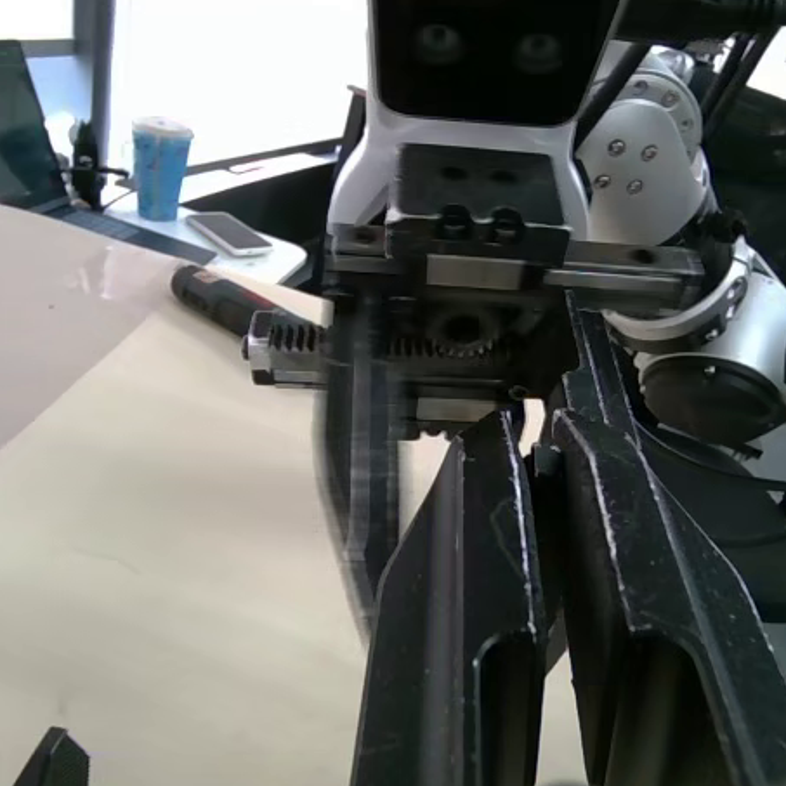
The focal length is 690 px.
Check whether the width of the cup at (151, 160) is under 130 millimeters. Yes or no?
Answer: Yes
When you look at this photo, can you tell me which of the two, the dark pen-shaped cylinder at (219, 294) or the phone at (233, 235), is positioned farther away from the camera that took it?
Answer: The phone
The cup at (151, 160) — real length? (in mm)
Answer: 149 millimeters
